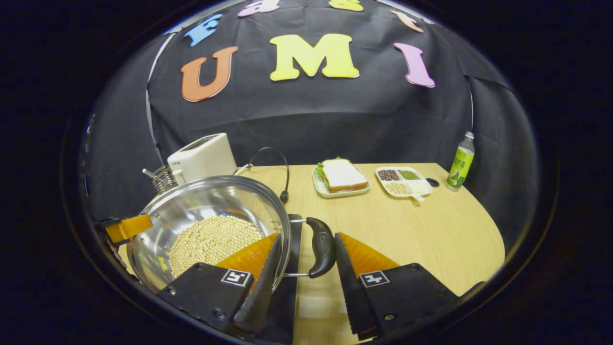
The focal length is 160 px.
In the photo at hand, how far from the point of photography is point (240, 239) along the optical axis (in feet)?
0.622

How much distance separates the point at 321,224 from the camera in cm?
14.3

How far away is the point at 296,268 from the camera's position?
19.2cm

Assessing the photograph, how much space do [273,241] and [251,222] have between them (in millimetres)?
103

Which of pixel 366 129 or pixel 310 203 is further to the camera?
pixel 366 129

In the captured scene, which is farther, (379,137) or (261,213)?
(379,137)

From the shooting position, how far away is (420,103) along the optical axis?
0.491 m

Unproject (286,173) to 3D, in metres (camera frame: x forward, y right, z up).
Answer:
(0.507, -0.071, 0.011)

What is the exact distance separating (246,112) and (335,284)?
0.695 m

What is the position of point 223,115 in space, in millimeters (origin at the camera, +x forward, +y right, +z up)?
(549, -364, 300)

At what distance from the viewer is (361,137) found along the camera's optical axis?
61.7 centimetres

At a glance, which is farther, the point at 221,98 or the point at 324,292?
the point at 221,98

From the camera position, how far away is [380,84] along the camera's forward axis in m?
0.485

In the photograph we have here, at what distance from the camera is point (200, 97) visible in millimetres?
471

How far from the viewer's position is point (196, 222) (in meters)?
0.211

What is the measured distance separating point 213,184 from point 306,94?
1.723 feet

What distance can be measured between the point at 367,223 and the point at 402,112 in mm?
584

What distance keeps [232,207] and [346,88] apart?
2.018ft

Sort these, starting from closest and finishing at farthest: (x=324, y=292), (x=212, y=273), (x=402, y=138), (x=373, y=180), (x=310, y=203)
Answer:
(x=212, y=273), (x=324, y=292), (x=310, y=203), (x=373, y=180), (x=402, y=138)

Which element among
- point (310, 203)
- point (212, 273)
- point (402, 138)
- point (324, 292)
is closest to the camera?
point (212, 273)

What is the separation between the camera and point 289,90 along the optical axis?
0.530m

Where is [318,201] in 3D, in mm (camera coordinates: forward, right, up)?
(377, 27, -72)

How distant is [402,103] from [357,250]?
2.324 feet
